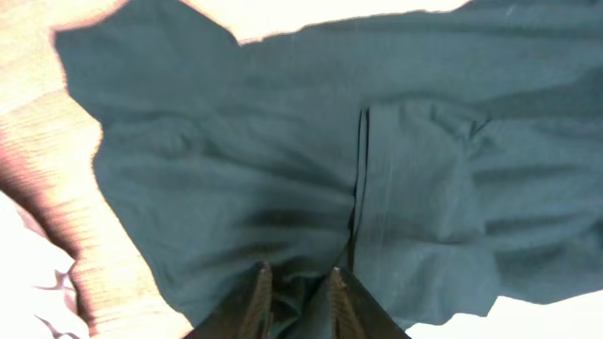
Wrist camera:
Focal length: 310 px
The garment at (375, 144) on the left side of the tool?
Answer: No
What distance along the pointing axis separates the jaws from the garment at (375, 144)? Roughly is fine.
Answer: 7 inches
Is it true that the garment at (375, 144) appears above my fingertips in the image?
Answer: Yes
